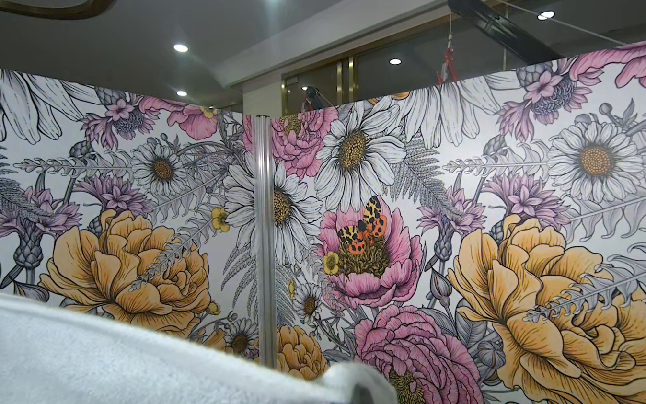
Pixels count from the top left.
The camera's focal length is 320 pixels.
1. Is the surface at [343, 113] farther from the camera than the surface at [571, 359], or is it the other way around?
the surface at [343, 113]
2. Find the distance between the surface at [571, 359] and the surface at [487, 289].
The distance is about 6.5 in.
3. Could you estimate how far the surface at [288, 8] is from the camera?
Somewhere near 98.7 in.
